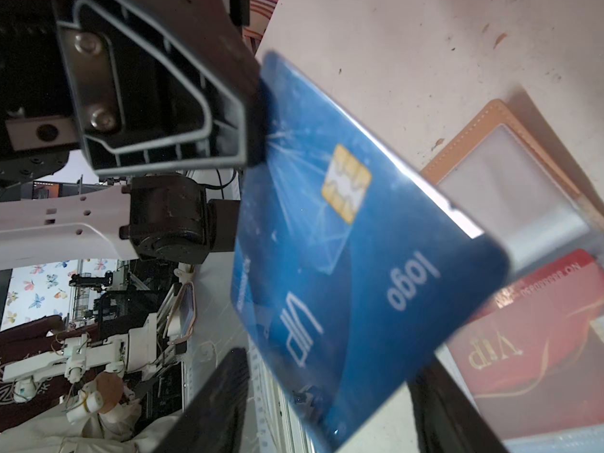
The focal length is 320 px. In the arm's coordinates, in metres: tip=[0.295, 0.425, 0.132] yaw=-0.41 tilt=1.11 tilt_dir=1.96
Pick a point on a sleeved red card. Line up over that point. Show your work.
Sleeved red card: pixel (562, 360)
Spot straight below the gripper: (325, 364)
Error right in the picture ≈ 0.021 m
Error up in the picture ≈ -0.013 m
Picture right, in the arm's axes = (cos(yaw), sin(yaw)) = (cos(-0.41), sin(-0.41)) = (0.917, -0.399)
Picture up, in the arm's axes = (-sin(yaw), cos(yaw)) = (0.399, 0.917)
Move = error right · picture right + error up · picture up = 0.021 · (0.917, -0.399) + (-0.013) · (0.399, 0.917) = (0.014, -0.020) m
Target = tip + move = (0.295, 0.425) + (0.014, -0.020) = (0.309, 0.405) m
Distance to move = √(0.014² + (-0.020)²) = 0.024 m
Lined up already (within 0.02 m)? 0.024 ≥ 0.02, so no
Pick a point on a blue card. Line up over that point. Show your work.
Blue card: pixel (367, 268)
Spot straight below the gripper: (325, 364)
Error right in the picture ≈ 0.042 m
Error up in the picture ≈ 0.027 m
Picture right, in the arm's axes = (cos(yaw), sin(yaw)) = (cos(-0.41), sin(-0.41)) = (0.917, -0.399)
Picture up, in the arm's axes = (-sin(yaw), cos(yaw)) = (0.399, 0.917)
Move = error right · picture right + error up · picture up = 0.042 · (0.917, -0.399) + 0.027 · (0.399, 0.917) = (0.049, 0.008) m
Target = tip + move = (0.295, 0.425) + (0.049, 0.008) = (0.344, 0.433) m
Distance to move = √(0.049² + 0.008²) = 0.050 m
Lined up already (within 0.02 m)? 0.050 ≥ 0.02, so no
